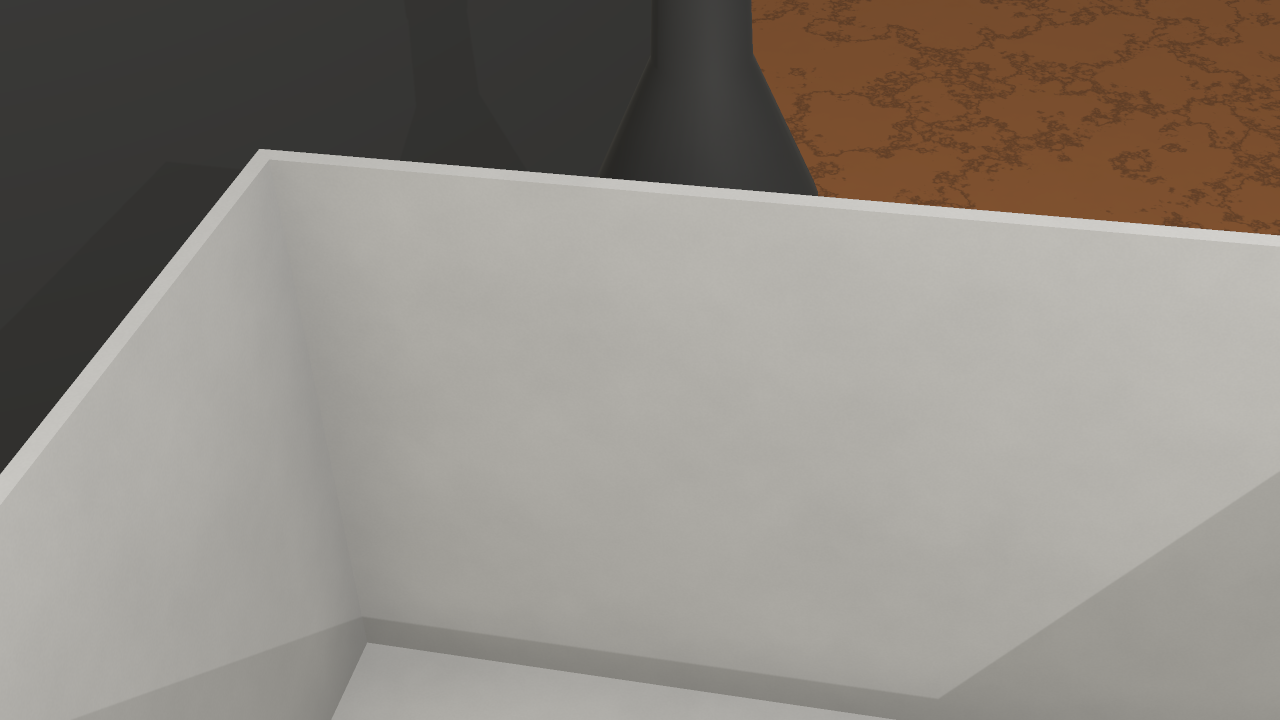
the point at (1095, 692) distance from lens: 0.548 m
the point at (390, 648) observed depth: 0.614 m
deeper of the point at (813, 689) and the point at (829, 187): the point at (829, 187)
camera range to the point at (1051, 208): 2.356 m
